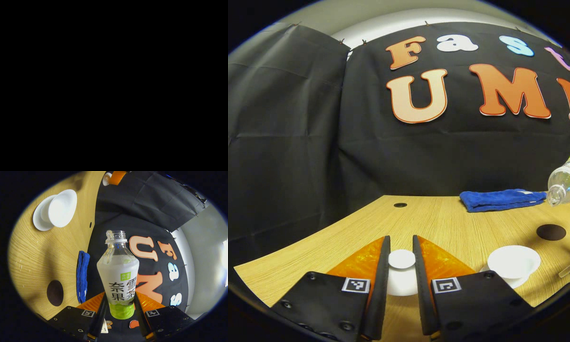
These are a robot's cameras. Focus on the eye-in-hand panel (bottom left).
Depth of the spot at <60, 252> from the viewer (mm)?
Looking through the camera, the spot at <60, 252> is about 195 millimeters away.
Which of the spot at <156, 279> and the spot at <121, 262> is the camera farther from?
Measured from the camera, the farther of the spot at <156, 279> and the spot at <121, 262> is the spot at <156, 279>.
Which has the larger distance to the camera, the spot at <111, 235> or the spot at <144, 262>?
Comparing the spot at <111, 235> with the spot at <144, 262>, the object at greater depth is the spot at <144, 262>.
Compute the depth of the spot at <62, 241> in camera coordinates. (in mm)
Seen from the camera, the spot at <62, 241> lies at a depth of 205 millimeters.
Give me the range from the camera to the spot at <95, 265>. (in mm)
The photo places the spot at <95, 265> at a depth of 548 millimeters.
what is distance between the spot at <60, 252> and the spot at <95, 265>
(in mm)
The Euclidean distance from the spot at <60, 252> to the spot at <95, 265> measures 366 millimeters.
